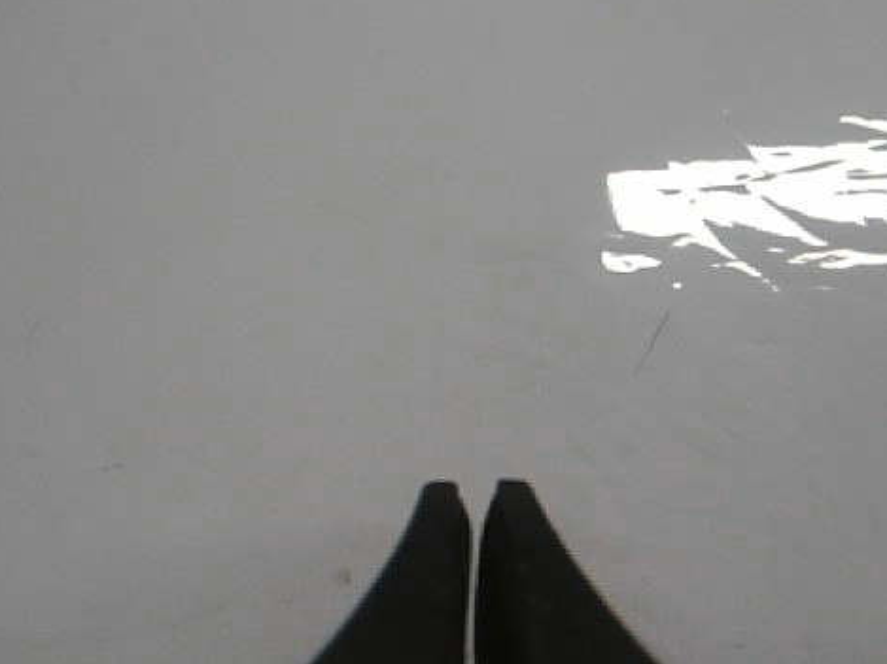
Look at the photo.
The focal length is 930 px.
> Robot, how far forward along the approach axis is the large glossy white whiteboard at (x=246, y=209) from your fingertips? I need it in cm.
13.6 cm
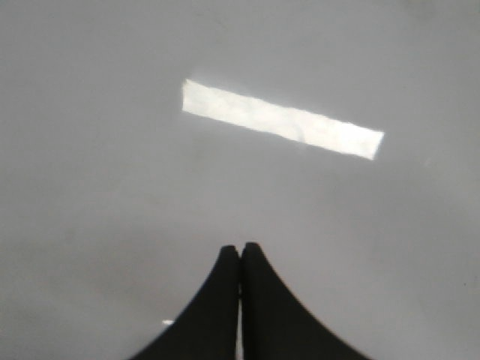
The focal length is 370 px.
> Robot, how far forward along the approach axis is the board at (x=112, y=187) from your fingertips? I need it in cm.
8.6 cm
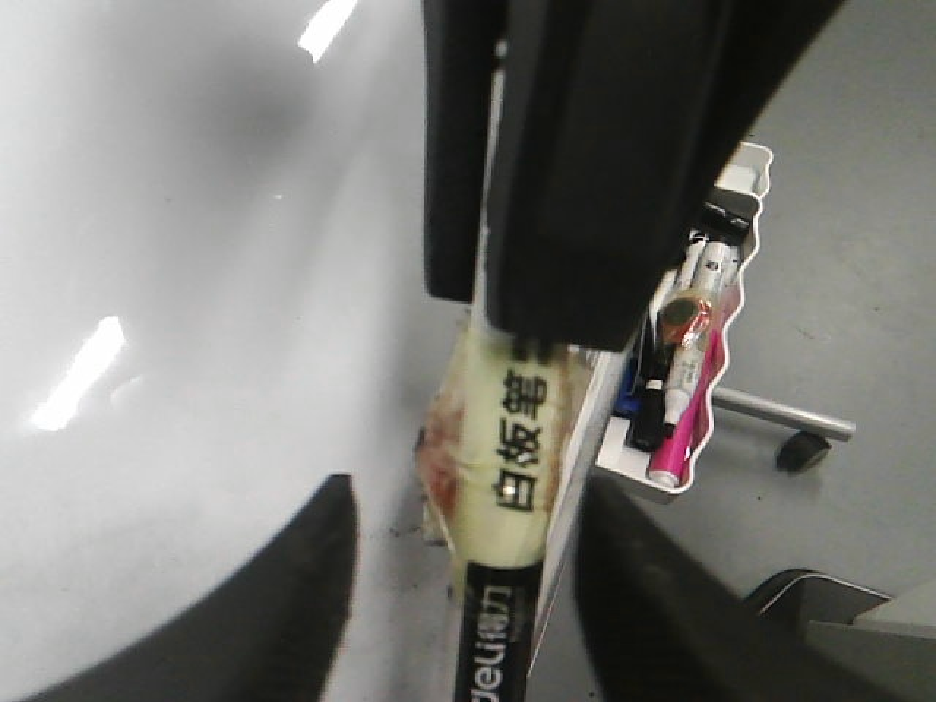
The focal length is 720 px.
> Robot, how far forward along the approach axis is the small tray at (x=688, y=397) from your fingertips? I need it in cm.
24.5 cm
